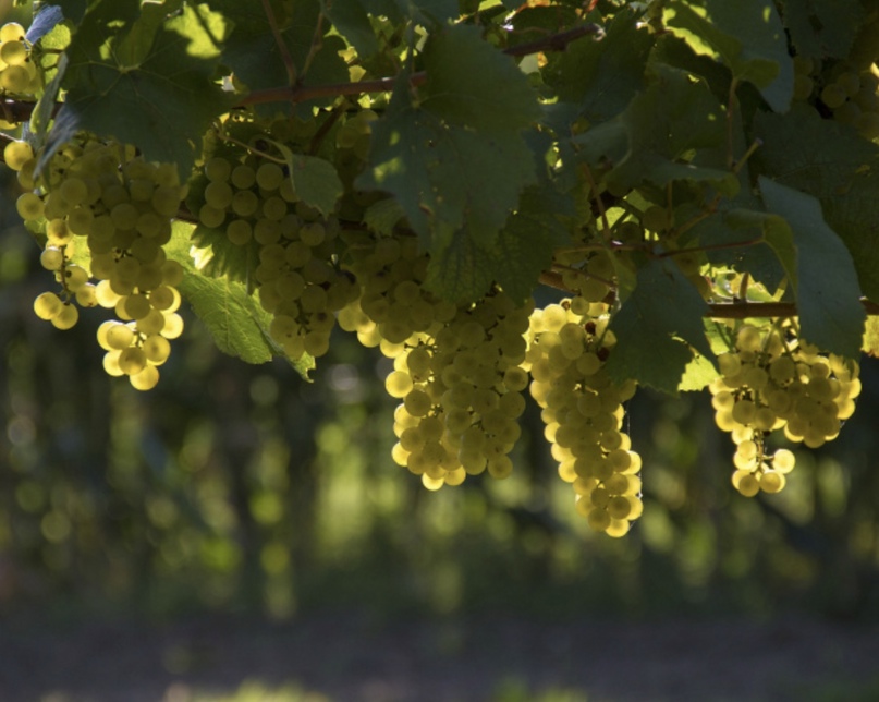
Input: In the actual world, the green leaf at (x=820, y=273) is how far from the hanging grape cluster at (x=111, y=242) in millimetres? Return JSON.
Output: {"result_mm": 401}
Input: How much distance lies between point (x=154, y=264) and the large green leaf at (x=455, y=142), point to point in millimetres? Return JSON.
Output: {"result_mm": 197}
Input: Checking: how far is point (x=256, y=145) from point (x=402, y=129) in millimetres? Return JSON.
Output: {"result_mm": 133}
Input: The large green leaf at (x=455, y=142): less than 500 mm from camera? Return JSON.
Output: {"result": false}
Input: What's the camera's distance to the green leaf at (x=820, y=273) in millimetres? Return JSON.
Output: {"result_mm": 1077}
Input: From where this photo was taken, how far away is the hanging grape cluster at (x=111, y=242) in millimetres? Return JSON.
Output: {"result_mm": 1102}
